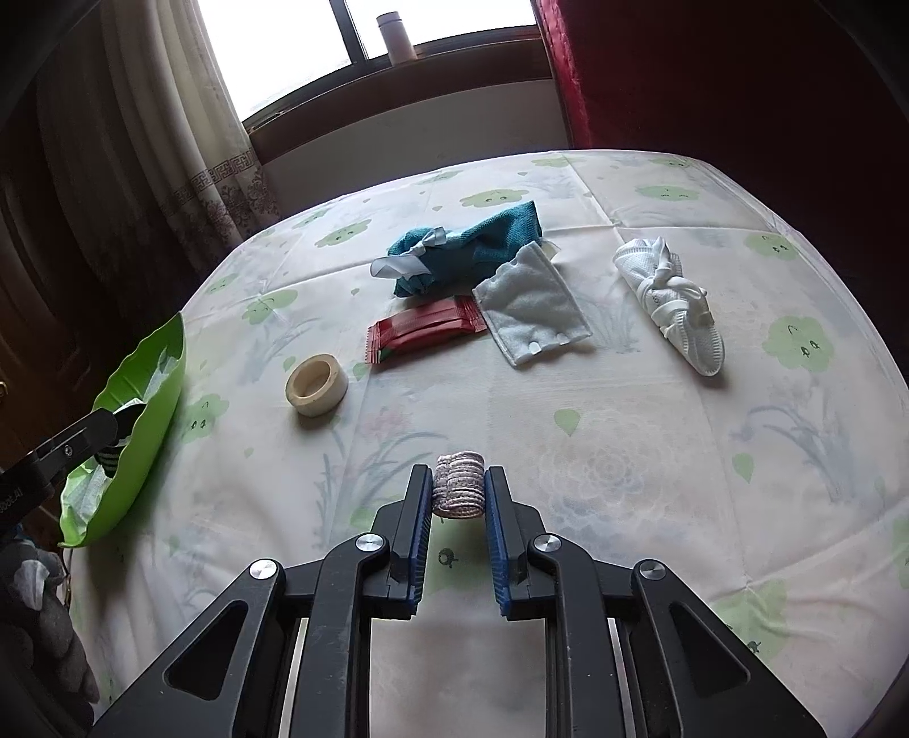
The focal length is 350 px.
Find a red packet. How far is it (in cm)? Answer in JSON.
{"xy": [425, 336], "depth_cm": 19.0}
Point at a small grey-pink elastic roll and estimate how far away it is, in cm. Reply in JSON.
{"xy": [460, 490], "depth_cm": 11.4}
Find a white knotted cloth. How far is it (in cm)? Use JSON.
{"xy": [674, 303], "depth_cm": 14.1}
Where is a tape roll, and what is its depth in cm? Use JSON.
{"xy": [315, 384], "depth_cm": 19.6}
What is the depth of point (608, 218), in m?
0.244
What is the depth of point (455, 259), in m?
0.205
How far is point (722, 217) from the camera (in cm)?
21.8
